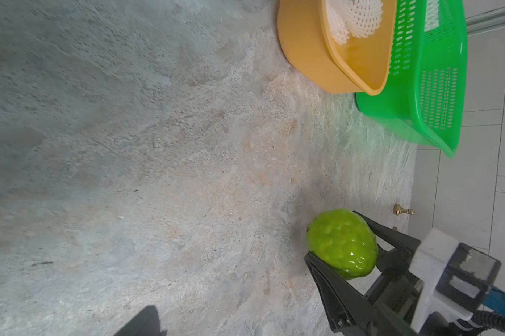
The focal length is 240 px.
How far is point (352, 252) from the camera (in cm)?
24.2
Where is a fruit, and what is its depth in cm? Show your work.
Pixel: (343, 244)
Edges: (327, 263), (363, 219)
Apparent span = sqrt((363 - 327)^2 + (263 - 219)^2) = 57 px
True span: about 5.9 cm
Distance = focal length * true span / apparent span = 240 * 5.9 / 57 = 24.8 cm
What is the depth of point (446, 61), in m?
0.55
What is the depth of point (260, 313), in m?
0.26
